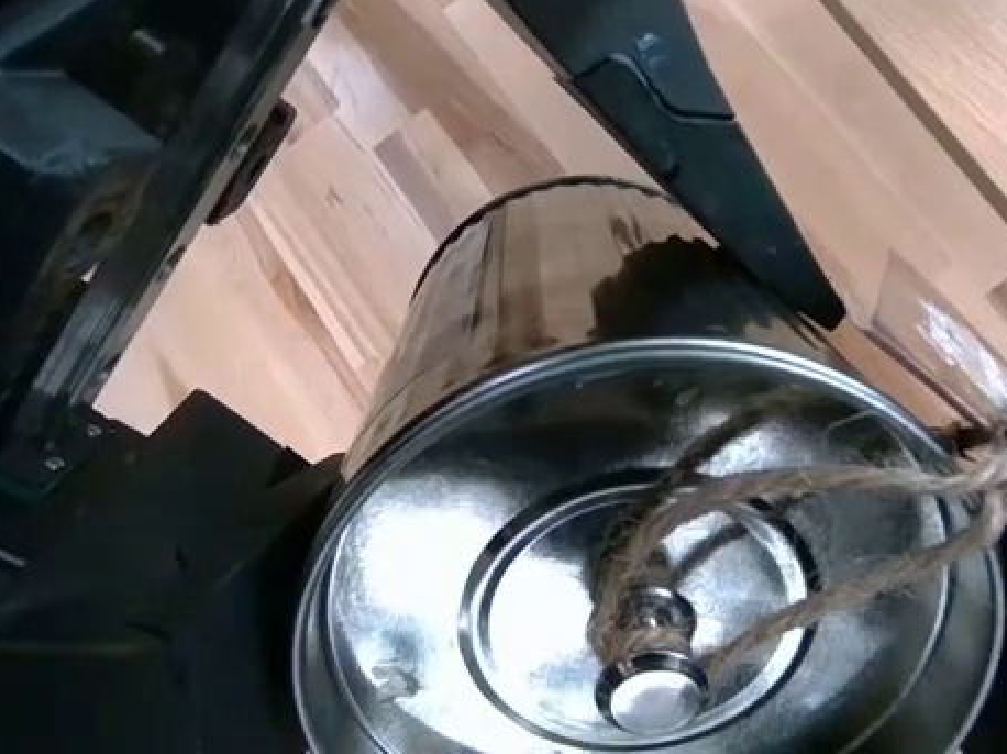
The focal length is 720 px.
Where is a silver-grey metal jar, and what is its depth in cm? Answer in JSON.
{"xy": [594, 337], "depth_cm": 7.0}
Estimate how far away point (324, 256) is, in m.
0.467
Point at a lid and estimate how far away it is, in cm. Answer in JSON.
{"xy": [447, 662], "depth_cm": 8.2}
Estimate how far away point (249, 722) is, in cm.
6.9
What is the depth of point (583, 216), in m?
0.112
